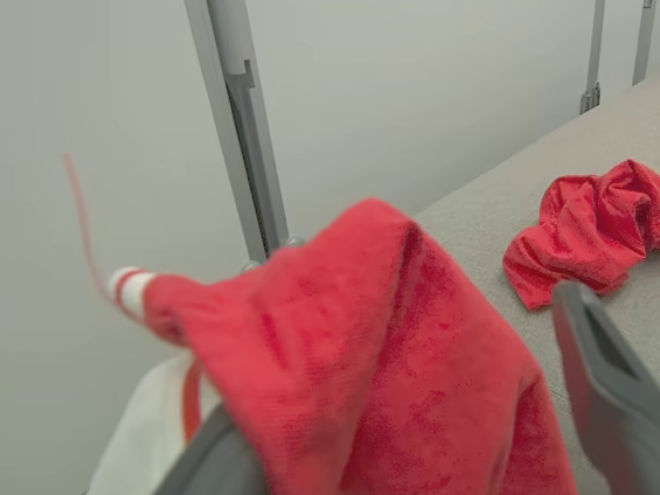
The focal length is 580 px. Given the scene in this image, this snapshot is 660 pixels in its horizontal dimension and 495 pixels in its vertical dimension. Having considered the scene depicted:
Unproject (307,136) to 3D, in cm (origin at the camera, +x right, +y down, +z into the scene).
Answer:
(-2.8, -15.9, 84.2)

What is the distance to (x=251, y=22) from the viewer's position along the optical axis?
2.391ft

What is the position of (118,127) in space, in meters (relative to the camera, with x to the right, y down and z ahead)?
(-0.215, -0.126, 0.662)

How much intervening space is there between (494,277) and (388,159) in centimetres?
50.0

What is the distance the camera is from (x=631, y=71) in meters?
1.349

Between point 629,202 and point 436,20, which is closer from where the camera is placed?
point 629,202

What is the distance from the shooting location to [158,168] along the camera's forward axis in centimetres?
70.4

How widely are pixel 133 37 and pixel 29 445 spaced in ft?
1.474

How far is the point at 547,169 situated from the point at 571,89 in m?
0.840

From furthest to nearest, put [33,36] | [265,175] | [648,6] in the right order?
[648,6] → [265,175] → [33,36]

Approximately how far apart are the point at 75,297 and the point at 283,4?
16.58 inches

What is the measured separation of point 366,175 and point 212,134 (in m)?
0.288

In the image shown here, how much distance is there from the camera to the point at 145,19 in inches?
25.54

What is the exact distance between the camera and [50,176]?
630 mm

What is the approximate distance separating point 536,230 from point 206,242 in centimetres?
44.4

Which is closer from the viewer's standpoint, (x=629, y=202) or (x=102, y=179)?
(x=629, y=202)

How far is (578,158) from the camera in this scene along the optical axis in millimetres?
691

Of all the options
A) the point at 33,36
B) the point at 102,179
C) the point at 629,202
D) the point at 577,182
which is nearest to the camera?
the point at 629,202

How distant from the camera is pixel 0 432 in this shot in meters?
0.665

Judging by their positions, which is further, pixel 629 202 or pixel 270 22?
pixel 270 22

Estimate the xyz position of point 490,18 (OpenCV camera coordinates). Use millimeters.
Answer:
(299, -437, 1048)

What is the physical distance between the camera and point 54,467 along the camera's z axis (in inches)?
28.19

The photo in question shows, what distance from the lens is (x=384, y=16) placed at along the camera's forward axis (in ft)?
2.854
